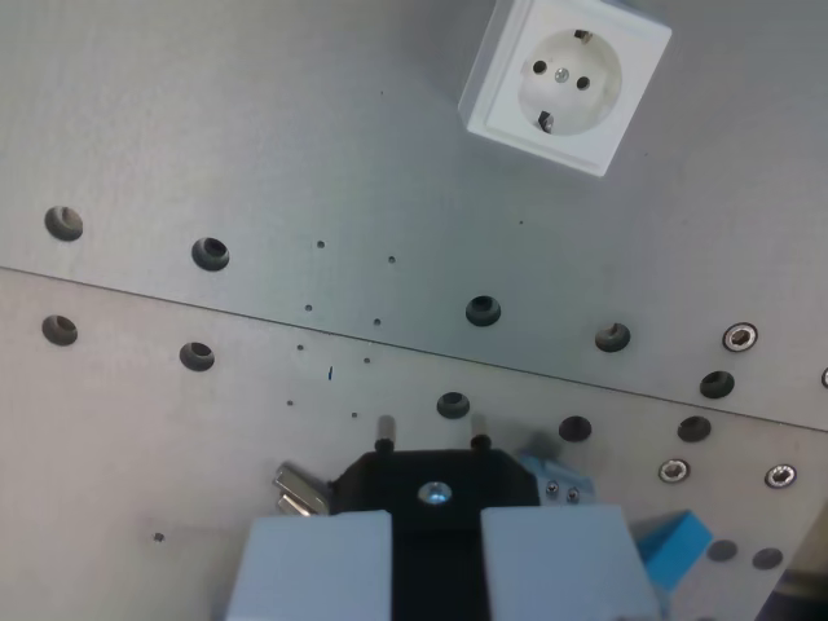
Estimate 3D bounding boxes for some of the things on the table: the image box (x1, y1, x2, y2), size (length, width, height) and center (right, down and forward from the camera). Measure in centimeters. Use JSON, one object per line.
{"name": "light blue plastic part", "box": [637, 511, 713, 593], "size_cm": [4.3, 2.7, 1.5], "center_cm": [15.4, 14.1, 46.6]}

